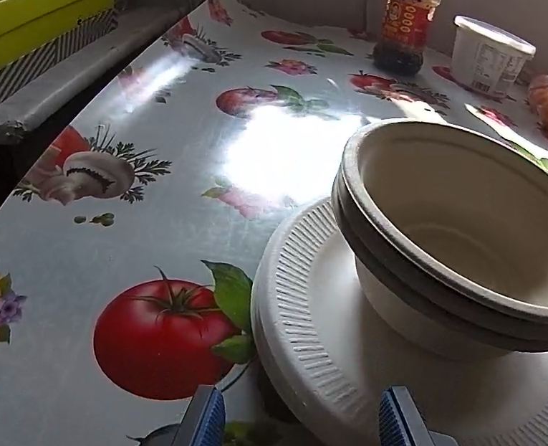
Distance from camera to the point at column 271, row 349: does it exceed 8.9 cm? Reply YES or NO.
YES
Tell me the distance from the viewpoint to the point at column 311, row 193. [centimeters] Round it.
Roughly 29 cm from the viewpoint.
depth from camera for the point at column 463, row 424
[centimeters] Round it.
I'd estimate 15 cm.
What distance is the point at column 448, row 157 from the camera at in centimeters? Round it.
22 cm.
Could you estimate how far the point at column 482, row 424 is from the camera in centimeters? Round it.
Maybe 15 cm.
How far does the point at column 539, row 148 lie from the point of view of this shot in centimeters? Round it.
Its depth is about 43 cm.
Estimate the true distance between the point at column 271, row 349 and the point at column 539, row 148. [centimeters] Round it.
It's about 42 cm.
